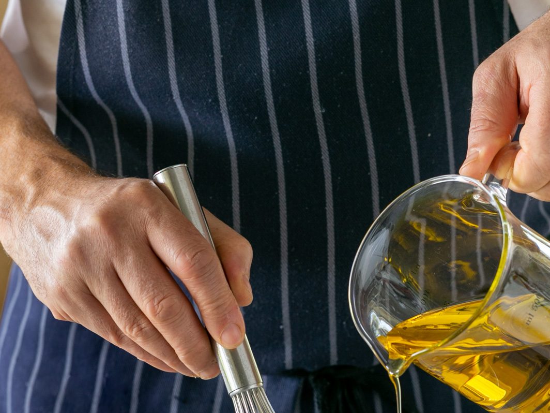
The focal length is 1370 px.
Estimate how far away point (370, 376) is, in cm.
100.5
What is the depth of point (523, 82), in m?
0.760
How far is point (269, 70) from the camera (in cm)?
94.9
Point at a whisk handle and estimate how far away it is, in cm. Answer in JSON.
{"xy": [192, 209], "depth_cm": 75.9}
